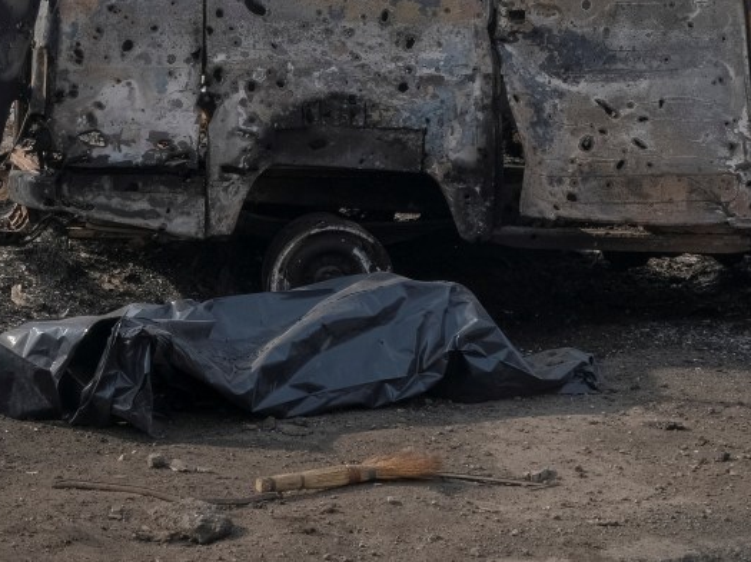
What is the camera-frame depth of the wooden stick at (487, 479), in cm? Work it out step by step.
Edges: (437, 476), (549, 485)
Real span across the view ≈ 35.4 cm
Span in the image = √((549 - 437)² + (485 - 476)²) = 112 px
Focal length ≈ 1550 px
Distance from the camera = focal length × real span / span in the image = 1550 × 35.4 / 112 = 489.9 cm
